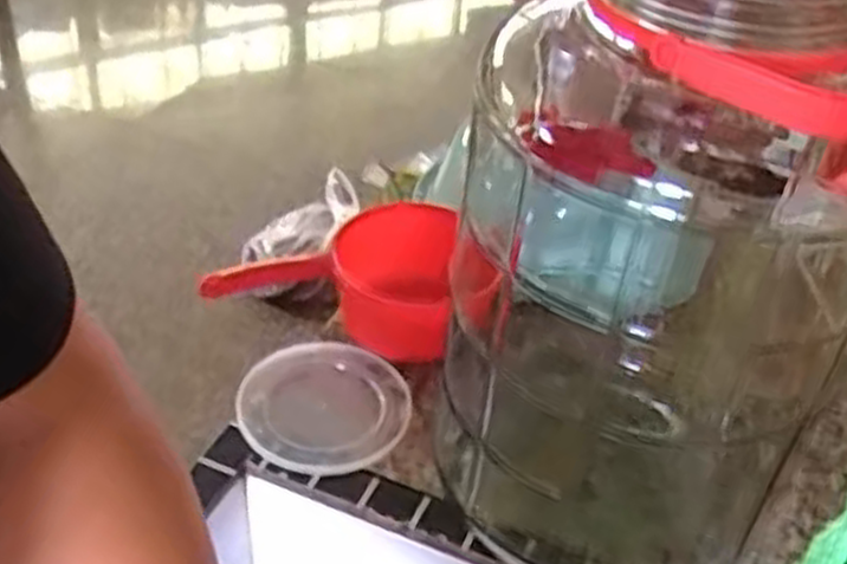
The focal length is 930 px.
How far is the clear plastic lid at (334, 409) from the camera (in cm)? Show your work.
Edges: (234, 408), (412, 408)
Actual size ≈ 14.1 cm
Size in the image = 412 − 234 = 178 px
Distance from the camera = focal length × actual size / size in the image = 930 × 14.1 / 178 = 73.7 cm
